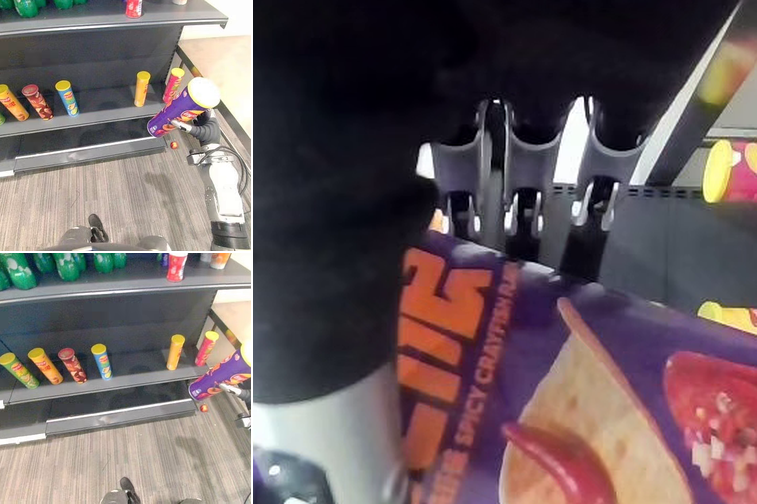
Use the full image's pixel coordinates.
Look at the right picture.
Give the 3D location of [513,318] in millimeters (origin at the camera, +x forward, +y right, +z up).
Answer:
(92, 2, -15)

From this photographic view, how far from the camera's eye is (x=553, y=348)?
0.09m

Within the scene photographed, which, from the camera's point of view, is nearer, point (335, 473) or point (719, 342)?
point (335, 473)

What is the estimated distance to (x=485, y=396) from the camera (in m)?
0.08

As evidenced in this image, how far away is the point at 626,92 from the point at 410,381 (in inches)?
2.76

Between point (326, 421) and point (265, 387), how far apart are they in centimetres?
1.0

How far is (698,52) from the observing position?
0.08 meters

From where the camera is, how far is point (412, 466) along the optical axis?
80 mm

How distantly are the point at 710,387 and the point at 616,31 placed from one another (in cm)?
7.4

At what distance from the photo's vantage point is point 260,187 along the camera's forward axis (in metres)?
0.04

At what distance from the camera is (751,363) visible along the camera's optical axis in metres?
0.10

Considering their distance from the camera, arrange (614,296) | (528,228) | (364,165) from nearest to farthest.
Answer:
(364,165) < (614,296) < (528,228)

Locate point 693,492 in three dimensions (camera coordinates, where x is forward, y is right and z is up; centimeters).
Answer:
(8.6, 4.0, -5.1)

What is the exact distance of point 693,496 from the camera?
0.09m

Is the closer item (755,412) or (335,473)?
(335,473)

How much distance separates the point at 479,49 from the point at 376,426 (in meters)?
0.06

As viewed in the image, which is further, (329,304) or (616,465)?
(616,465)

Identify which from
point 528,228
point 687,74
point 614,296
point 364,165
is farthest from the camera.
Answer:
point 528,228

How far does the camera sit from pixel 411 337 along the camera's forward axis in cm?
8.5

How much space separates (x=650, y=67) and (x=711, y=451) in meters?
0.08

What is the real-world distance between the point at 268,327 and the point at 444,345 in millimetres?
41

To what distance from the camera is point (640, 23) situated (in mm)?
66

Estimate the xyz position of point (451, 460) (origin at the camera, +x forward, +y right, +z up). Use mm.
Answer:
(81, -11, -44)
